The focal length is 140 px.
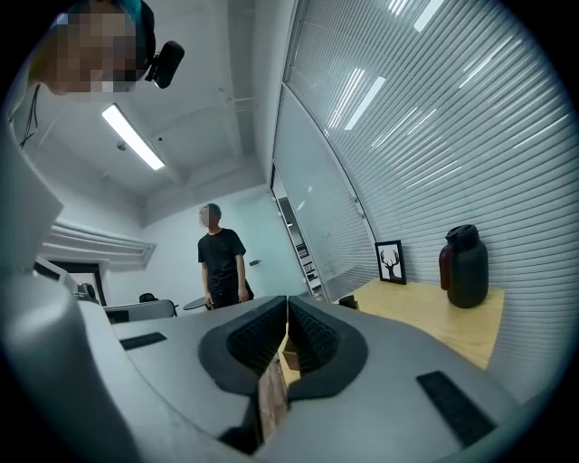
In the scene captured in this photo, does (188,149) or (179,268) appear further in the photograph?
(179,268)

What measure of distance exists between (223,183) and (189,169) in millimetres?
945

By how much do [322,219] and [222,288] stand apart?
1.135 m

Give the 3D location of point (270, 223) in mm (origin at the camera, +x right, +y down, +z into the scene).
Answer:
(-396, -130, 2710)

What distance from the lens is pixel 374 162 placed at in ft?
1.709

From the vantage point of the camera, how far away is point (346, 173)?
70.7 cm

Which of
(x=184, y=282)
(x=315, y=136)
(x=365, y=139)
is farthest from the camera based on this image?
(x=184, y=282)

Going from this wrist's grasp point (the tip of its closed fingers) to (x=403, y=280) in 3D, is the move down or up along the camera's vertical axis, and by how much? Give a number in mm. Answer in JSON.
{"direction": "down", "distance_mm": 174}

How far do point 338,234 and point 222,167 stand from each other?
3.000 meters

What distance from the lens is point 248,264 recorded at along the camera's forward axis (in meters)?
2.534

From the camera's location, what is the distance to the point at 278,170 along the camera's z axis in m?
1.856

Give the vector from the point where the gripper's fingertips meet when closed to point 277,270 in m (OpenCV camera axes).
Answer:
(-0.239, 0.742, 2.499)

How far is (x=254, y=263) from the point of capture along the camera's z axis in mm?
2488

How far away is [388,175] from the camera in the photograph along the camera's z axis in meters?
0.481

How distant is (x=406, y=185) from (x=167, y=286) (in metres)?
3.850

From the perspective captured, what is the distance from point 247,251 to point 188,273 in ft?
4.482

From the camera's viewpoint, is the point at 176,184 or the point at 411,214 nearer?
the point at 411,214

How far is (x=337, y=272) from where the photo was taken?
3.969 feet

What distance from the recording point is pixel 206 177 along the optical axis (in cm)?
270.2

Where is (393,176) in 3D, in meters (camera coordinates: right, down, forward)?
(0.424, -0.221, 0.463)

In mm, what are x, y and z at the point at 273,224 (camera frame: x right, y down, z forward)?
(-324, -112, 2719)

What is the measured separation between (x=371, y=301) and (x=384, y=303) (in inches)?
2.52

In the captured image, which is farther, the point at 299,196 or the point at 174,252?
the point at 174,252

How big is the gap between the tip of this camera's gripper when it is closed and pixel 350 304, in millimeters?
292

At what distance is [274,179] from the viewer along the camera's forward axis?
2443 mm

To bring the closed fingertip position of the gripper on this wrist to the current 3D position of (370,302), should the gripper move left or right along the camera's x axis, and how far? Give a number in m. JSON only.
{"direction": "right", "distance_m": 0.357}

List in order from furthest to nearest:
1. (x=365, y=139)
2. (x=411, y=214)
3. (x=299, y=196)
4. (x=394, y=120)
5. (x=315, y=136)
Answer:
(x=299, y=196) > (x=315, y=136) > (x=365, y=139) > (x=411, y=214) > (x=394, y=120)
